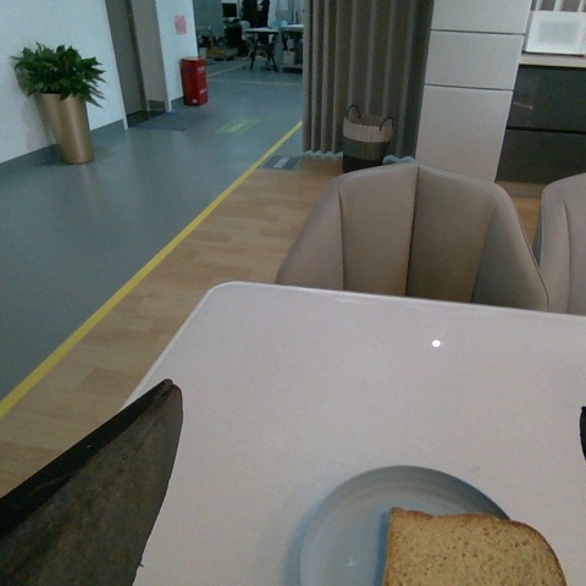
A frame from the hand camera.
Where's the bread at (473, 553) relative to you, gripper frame, all three ways, in mm?
right: 105 / down: 310 / forward: 163
